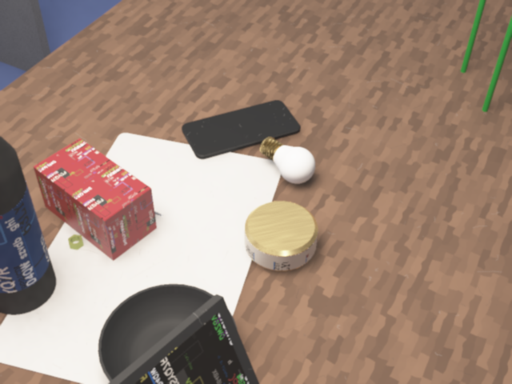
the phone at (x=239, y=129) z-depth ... 94.5 centimeters.
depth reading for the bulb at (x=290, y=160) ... 85.2 centimeters.
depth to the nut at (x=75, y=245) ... 79.3 centimeters.
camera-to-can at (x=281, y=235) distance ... 77.3 centimeters.
